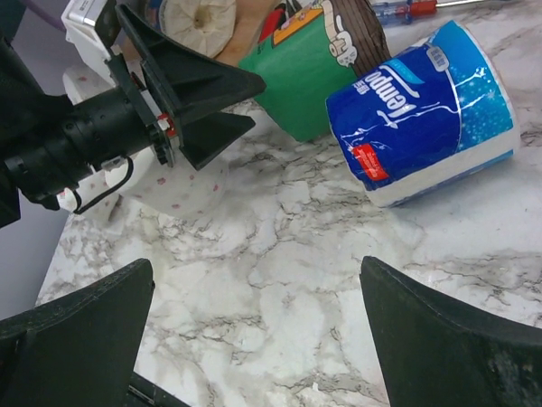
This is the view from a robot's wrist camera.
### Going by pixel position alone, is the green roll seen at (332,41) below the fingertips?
no

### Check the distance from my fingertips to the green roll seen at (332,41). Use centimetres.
about 24.0 cm

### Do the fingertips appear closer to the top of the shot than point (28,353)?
yes

